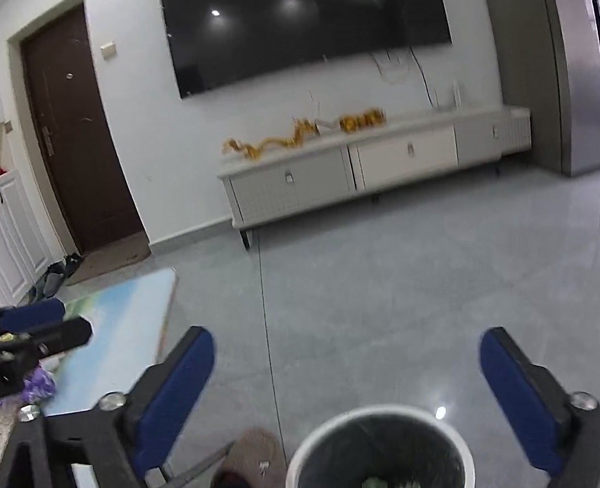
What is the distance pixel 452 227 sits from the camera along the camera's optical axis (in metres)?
1.413

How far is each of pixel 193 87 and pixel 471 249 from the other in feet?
5.048

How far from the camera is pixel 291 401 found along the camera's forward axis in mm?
829

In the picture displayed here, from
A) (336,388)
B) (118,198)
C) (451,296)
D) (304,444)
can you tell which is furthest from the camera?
(118,198)

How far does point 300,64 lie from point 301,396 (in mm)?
1549

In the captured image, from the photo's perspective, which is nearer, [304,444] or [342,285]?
[304,444]

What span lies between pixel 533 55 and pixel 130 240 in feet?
9.940

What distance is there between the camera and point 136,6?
4.578ft

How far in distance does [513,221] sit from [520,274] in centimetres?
42.4

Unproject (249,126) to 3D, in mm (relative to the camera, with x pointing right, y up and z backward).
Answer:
(-289, 632, -1763)

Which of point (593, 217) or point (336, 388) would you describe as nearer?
point (336, 388)

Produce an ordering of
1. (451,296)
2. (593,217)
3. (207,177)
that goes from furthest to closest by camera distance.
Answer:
(207,177)
(593,217)
(451,296)

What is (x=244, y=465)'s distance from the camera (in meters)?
0.593

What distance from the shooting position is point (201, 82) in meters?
1.576

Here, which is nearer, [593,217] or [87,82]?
[593,217]

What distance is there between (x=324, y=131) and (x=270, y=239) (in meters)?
0.648

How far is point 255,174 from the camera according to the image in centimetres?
159.7

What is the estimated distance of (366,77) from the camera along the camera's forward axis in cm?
172.6

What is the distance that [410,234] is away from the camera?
146.1 cm

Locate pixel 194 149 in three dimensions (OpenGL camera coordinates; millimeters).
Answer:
(-598, 517, -1780)

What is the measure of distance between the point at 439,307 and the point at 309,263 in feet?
2.039

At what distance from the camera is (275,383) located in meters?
0.906

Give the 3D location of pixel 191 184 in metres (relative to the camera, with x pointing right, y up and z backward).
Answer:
(-0.627, 0.333, -1.863)
